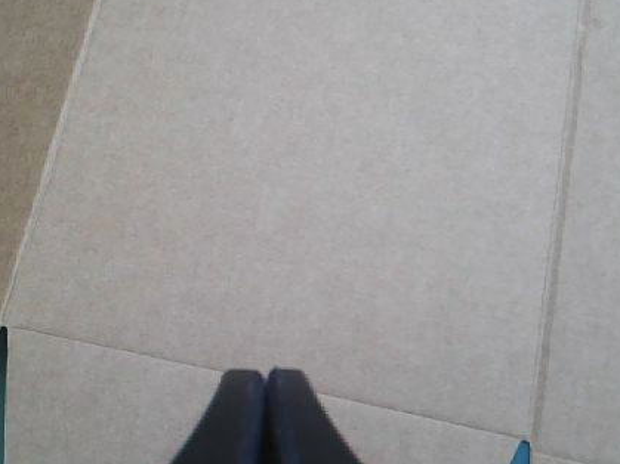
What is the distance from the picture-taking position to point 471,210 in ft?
0.846

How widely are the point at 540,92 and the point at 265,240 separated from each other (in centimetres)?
11.0

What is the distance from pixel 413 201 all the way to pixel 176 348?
9.9 centimetres

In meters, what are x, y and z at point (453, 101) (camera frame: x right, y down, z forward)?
(0.052, -0.048, 0.271)

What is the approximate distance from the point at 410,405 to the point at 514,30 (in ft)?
0.461

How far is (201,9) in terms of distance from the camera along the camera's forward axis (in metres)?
0.303

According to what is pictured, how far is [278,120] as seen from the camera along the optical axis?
0.919 feet

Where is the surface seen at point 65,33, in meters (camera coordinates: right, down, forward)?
(-0.107, -0.087, 0.313)

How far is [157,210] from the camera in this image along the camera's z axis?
0.277m

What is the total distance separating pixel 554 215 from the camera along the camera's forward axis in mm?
253

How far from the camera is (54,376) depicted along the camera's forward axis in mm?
263

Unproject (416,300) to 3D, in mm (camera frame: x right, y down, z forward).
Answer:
(36, 23, 252)

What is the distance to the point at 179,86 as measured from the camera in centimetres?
29.3

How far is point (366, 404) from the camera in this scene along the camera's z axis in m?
0.245

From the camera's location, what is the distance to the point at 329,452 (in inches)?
3.61

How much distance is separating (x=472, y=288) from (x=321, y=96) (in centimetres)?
9.2

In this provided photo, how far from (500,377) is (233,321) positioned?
0.299 feet

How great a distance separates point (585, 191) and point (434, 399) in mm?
86
